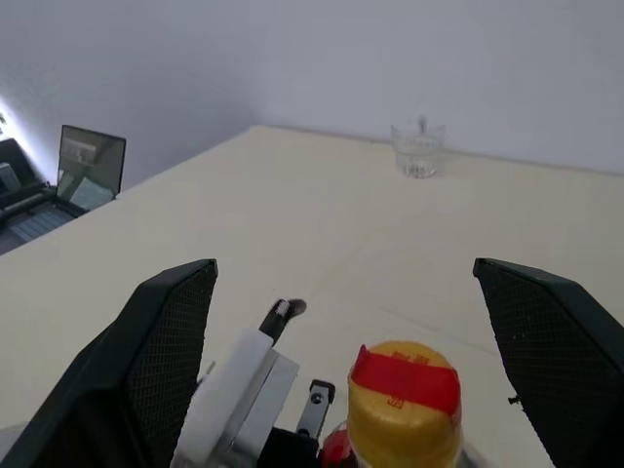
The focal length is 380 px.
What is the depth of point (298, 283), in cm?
44.0
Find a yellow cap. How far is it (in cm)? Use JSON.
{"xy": [402, 400], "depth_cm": 9.8}
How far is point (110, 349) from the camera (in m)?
0.061
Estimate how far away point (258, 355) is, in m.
0.127
